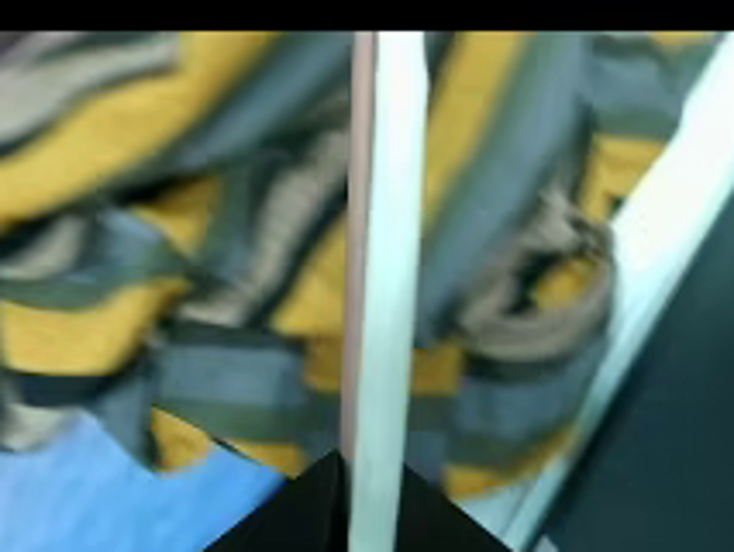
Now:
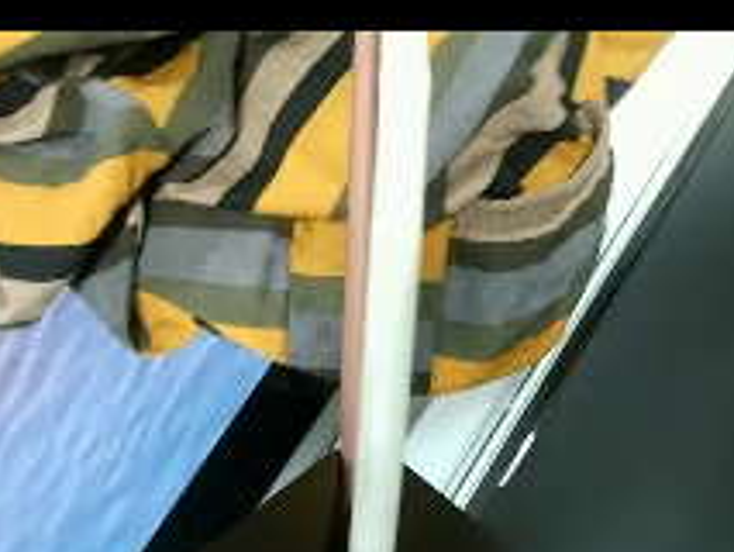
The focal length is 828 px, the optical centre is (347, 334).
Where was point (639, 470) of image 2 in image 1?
out of view
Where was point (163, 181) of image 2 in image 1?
[181, 303]
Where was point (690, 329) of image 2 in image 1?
[696, 432]
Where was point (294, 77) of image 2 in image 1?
[305, 198]
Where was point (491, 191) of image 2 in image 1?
[503, 308]
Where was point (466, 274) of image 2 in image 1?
[480, 384]
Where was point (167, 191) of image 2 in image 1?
[184, 312]
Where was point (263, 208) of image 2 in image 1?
[279, 326]
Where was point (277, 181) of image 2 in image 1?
[292, 299]
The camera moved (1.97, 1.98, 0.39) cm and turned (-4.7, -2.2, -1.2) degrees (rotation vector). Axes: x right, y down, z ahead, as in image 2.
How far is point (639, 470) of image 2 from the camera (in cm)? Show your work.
Same point in image 1: out of view, so can't triangulate
Depth ≈ 36.6 cm
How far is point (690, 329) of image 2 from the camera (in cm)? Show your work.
Same point in image 1: (696, 432)
Lens distortion: small
With the camera's turn undone = (696, 432) rotated by (4.7, 2.2, 1.2) degrees = (730, 372)
Disparity in y = 372 - 329 = 43 px
Pixels from centre = 372 - 334 = 38 px
Depth = (focal length × move down - pixels from centre × move ahead) / disparity = (828 × 1.98 - 38 × 0.39) / 43 = (1639.44 - 14.82) / 43 = 1624.62 / 43 = 37.8 cm
